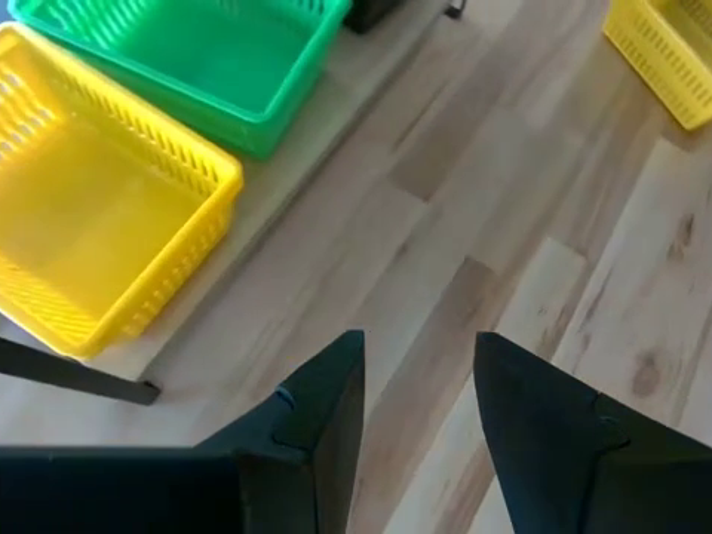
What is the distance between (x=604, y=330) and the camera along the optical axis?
33.7 centimetres

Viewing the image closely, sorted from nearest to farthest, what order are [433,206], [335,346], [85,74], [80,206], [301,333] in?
[335,346], [85,74], [80,206], [301,333], [433,206]

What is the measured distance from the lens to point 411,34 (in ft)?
1.208

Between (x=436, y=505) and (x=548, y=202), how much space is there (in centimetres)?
23.6

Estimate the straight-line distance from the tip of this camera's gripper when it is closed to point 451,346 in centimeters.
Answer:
22.8

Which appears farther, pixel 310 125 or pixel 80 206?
pixel 310 125

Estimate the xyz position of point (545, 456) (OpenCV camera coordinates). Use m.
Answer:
(0.029, 0.029, 0.070)

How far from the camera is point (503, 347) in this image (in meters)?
0.093

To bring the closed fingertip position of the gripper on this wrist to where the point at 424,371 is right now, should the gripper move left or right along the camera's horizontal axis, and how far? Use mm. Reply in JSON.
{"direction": "right", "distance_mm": 30}

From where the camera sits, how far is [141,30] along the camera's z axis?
335 mm

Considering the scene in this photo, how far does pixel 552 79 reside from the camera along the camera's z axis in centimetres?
41.3

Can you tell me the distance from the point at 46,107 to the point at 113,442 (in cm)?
20.4

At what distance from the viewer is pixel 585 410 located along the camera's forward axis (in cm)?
6.7

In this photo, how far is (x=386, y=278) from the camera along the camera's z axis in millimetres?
342

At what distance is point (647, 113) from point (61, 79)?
0.440m

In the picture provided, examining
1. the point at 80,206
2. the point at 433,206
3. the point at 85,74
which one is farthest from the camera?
the point at 433,206

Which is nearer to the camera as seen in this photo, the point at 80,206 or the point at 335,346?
the point at 335,346

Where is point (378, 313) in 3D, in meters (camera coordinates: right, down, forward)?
(0.016, 0.032, 0.333)

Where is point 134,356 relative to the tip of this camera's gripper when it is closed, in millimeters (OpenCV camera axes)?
(-136, 29, 157)

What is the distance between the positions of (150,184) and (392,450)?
8.70 inches

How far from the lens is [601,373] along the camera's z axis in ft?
1.073

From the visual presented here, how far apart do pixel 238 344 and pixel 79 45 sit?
0.191m

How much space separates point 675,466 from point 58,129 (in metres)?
0.349

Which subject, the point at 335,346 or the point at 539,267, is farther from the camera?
the point at 539,267

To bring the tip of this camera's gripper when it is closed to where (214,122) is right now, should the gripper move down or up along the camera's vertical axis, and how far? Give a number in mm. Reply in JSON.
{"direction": "up", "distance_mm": 101}

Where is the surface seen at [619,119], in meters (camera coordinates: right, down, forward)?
(0.228, -0.128, 0.402)

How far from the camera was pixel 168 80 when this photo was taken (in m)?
0.258
